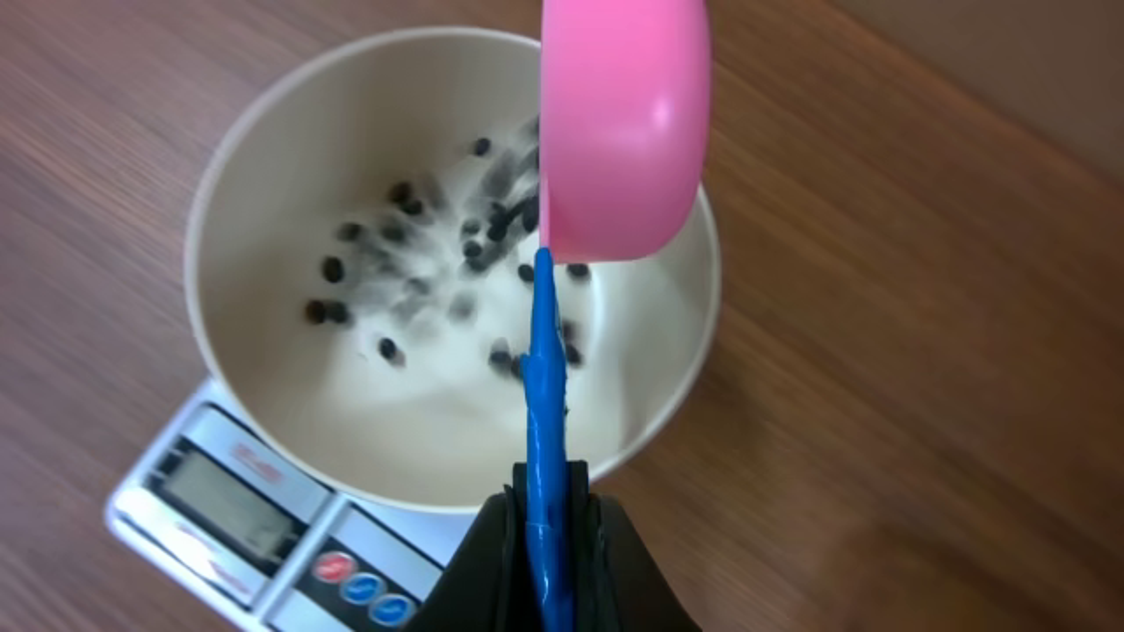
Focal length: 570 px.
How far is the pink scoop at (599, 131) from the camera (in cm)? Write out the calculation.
True size ≈ 3.1 cm
Edges: (541, 131), (706, 131)
Size in pixels = 706 - 541 = 165 px
Depth = focal length · true size / size in pixels = 570 · 3.1 / 165 = 10.7 cm
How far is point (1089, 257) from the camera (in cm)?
34.4
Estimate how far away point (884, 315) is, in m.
0.314
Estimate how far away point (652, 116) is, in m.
0.103
